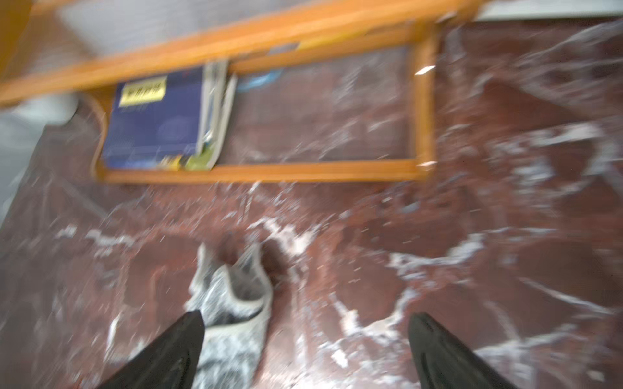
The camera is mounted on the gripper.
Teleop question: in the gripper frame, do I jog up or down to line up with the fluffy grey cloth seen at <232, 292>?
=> Down.
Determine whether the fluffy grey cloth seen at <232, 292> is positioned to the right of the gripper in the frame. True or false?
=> False.
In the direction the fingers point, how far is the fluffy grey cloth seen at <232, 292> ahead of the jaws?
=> 8.7 centimeters.
